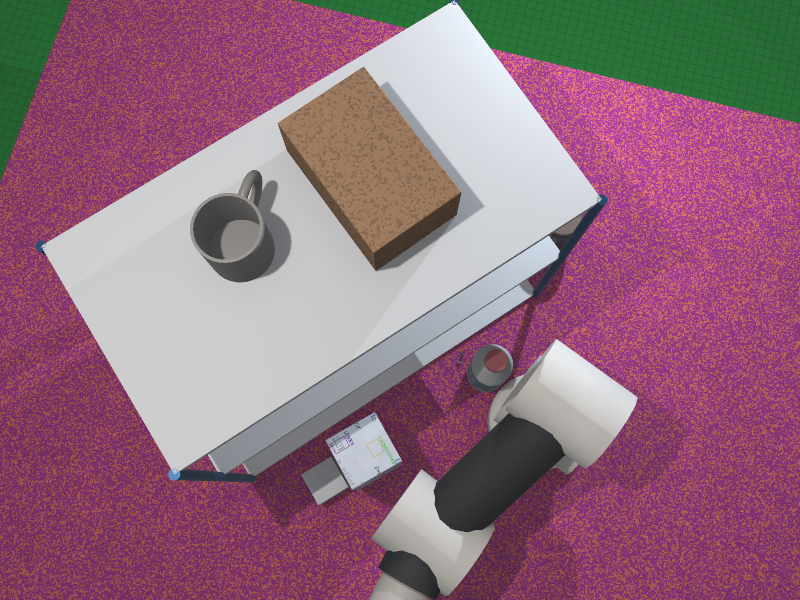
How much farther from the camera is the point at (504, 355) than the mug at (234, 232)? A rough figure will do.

0.3 m

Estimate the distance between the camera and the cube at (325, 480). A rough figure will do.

1.2 m

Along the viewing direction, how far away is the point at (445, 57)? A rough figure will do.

0.9 m

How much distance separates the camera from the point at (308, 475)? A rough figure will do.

1.2 m

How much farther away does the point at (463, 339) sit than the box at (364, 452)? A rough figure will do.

0.2 m

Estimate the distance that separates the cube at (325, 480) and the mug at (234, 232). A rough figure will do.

0.5 m

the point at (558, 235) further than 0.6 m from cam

Yep

